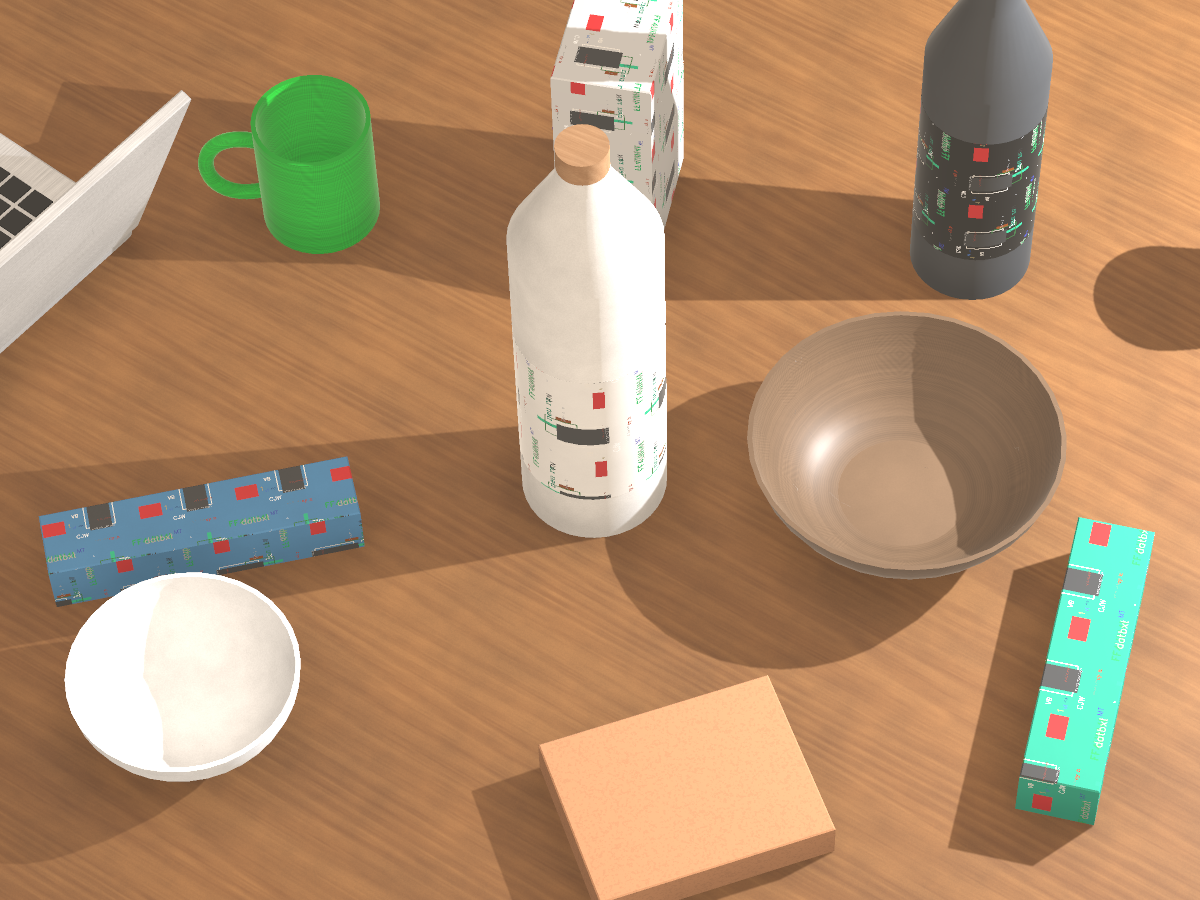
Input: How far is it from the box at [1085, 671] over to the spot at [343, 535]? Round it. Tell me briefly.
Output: Best guess: 0.4 meters.
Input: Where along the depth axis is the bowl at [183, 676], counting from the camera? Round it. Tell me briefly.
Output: Maybe 2.2 meters.
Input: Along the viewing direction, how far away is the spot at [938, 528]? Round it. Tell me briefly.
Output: Looks like 2.2 meters.
